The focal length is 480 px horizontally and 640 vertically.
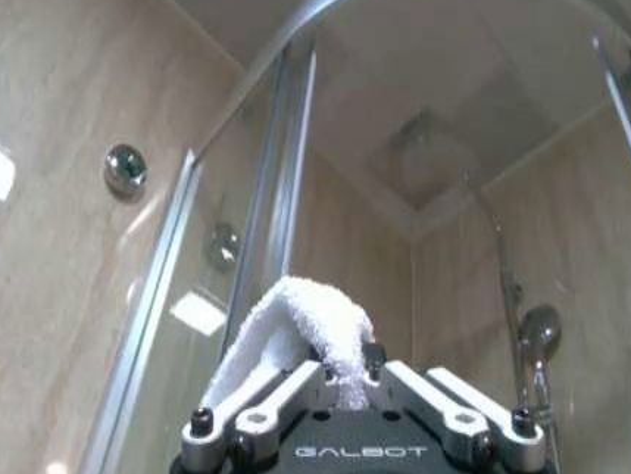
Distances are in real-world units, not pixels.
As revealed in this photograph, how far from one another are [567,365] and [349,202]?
72.7cm

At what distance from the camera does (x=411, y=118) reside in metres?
1.420

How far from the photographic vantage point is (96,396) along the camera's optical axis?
36.28 inches

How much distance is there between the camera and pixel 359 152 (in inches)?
61.03

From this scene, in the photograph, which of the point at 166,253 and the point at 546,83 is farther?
the point at 546,83

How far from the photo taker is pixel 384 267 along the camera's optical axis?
1.583 m

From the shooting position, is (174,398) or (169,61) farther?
(169,61)

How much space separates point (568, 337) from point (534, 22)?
59.9 centimetres

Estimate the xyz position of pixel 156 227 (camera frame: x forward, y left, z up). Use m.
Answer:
(1.125, 0.372, 0.019)

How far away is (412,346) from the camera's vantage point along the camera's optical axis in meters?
1.516

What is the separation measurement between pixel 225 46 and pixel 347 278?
65.0cm

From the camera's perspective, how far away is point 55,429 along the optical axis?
861mm

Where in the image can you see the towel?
[290, 330]

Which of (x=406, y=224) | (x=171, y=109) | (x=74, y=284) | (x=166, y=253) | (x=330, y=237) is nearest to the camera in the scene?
(x=74, y=284)

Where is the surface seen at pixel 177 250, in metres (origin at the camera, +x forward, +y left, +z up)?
(1.084, 0.311, -0.022)

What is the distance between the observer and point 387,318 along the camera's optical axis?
1.504 meters

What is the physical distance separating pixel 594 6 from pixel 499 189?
0.702 metres

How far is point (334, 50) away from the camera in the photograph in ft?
4.441
